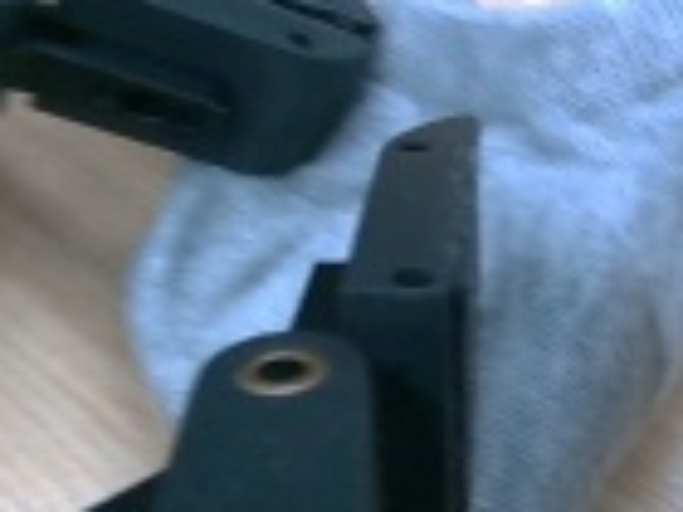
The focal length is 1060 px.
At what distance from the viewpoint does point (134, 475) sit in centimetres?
14.7

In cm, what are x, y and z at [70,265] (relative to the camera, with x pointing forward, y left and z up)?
(17.0, 4.0, -0.1)

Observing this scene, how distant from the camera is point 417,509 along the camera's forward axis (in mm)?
78

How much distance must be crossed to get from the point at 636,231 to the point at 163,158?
0.093m

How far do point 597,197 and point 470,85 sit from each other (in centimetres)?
2.8

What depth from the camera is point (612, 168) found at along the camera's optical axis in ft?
0.368

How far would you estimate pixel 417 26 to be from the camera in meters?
0.135

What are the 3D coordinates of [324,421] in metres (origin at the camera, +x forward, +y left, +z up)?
(0.066, 0.001, -0.010)

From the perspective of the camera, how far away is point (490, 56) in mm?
127

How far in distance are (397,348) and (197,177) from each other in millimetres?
74

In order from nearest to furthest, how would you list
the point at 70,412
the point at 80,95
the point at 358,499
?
the point at 358,499
the point at 80,95
the point at 70,412

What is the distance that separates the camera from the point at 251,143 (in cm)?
13.2

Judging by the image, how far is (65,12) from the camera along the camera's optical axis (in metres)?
0.129

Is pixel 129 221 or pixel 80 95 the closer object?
pixel 80 95

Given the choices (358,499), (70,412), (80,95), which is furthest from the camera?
(70,412)

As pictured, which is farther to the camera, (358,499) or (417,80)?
(417,80)

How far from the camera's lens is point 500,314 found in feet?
0.345

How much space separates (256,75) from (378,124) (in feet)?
0.054

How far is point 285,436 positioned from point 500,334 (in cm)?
4.4

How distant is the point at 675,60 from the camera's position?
0.368 ft

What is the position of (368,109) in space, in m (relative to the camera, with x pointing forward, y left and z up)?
(0.138, -0.004, 0.019)

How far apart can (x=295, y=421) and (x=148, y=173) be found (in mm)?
115
